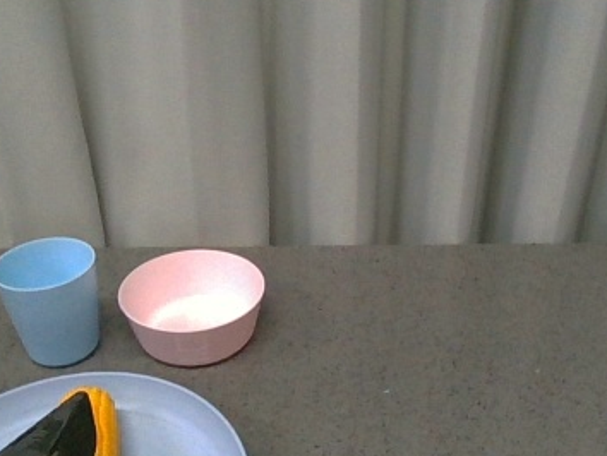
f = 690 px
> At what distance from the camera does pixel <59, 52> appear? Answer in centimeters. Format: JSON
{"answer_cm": 61.1}
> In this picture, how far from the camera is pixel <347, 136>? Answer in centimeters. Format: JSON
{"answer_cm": 65.9}
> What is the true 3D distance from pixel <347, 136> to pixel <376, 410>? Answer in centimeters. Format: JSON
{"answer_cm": 27.9}
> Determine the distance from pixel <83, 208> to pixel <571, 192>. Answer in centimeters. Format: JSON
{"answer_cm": 49.7}
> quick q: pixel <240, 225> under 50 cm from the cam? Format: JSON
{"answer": false}
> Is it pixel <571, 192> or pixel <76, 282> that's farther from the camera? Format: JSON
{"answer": "pixel <571, 192>"}
